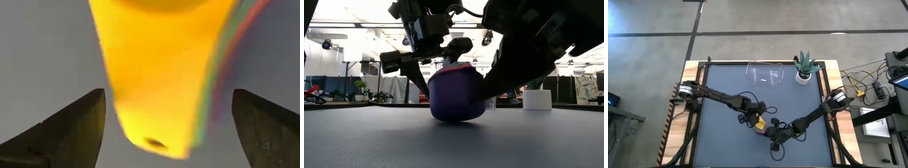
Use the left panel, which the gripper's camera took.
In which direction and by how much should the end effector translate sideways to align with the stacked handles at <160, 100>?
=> Left 0.4 centimetres.
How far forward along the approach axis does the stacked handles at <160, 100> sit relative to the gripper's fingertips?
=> 1.0 centimetres.
